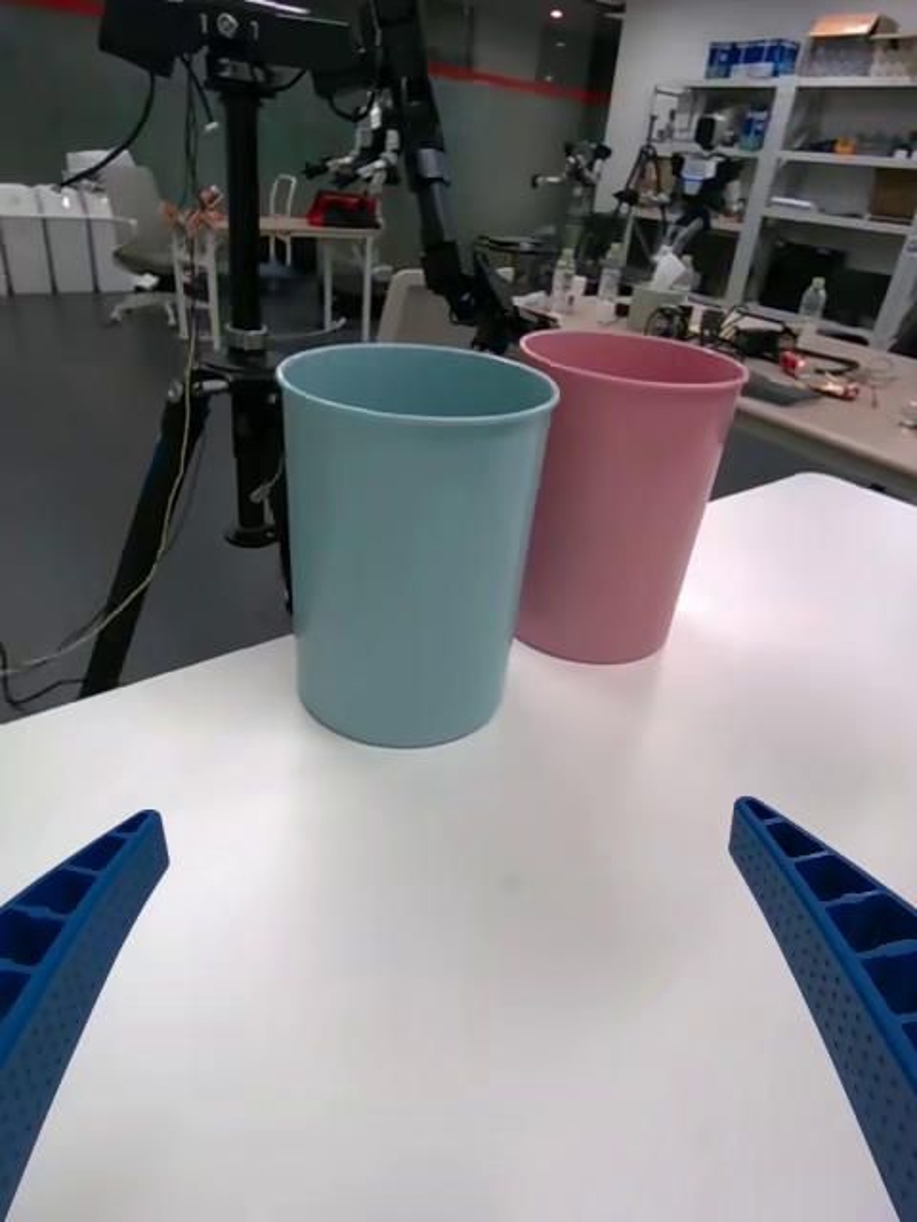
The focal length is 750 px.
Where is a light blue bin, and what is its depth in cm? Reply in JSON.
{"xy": [411, 503], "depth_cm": 39.4}
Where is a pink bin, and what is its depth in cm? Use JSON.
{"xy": [631, 461], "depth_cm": 49.9}
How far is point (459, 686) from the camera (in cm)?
47.7
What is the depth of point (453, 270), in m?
0.724
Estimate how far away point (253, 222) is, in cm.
76.8
